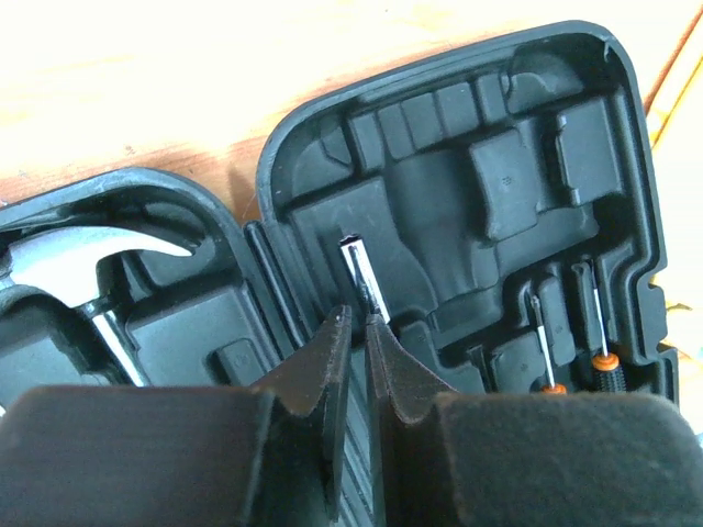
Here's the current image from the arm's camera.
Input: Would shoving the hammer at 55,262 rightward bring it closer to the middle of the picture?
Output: yes
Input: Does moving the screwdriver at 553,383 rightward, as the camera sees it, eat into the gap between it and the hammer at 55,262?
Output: no
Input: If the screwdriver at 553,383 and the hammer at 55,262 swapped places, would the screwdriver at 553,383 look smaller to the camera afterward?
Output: no
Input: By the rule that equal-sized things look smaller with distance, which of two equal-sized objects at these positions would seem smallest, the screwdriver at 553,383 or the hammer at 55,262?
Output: the screwdriver
